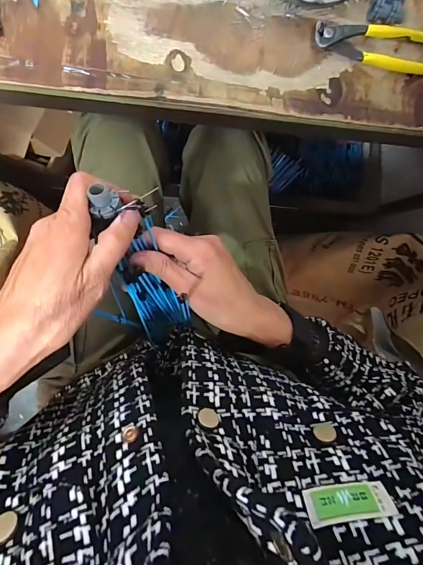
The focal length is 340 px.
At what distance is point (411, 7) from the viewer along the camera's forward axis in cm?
36.9

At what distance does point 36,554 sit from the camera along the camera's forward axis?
0.194 metres

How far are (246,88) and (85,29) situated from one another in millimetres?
175

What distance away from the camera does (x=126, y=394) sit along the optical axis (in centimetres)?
27.5

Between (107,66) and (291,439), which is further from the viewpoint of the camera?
(107,66)

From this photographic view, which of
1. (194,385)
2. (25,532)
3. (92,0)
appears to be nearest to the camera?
(25,532)

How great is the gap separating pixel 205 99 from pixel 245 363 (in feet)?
0.898

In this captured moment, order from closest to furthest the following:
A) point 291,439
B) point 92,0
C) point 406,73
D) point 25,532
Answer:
point 25,532 < point 291,439 < point 92,0 < point 406,73

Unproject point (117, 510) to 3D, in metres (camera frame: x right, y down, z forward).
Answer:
(-0.052, 0.126, 0.202)

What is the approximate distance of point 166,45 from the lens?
334 mm

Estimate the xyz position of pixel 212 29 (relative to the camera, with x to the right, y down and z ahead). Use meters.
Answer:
(0.001, -0.274, 0.342)

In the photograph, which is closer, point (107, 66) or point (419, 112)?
point (107, 66)

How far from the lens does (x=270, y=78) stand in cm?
35.1

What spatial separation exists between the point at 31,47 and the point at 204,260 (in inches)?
10.94

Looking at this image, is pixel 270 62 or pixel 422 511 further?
pixel 270 62

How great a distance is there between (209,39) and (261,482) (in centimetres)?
40.4

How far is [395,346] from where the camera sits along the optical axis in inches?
32.16

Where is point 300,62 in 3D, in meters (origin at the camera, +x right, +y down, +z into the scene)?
(0.099, -0.246, 0.356)

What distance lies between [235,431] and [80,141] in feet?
1.240

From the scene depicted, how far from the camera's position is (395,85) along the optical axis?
0.371 meters

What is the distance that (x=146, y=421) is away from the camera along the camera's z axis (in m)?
0.241

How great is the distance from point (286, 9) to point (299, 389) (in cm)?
39.8

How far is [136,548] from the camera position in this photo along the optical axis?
0.174 metres
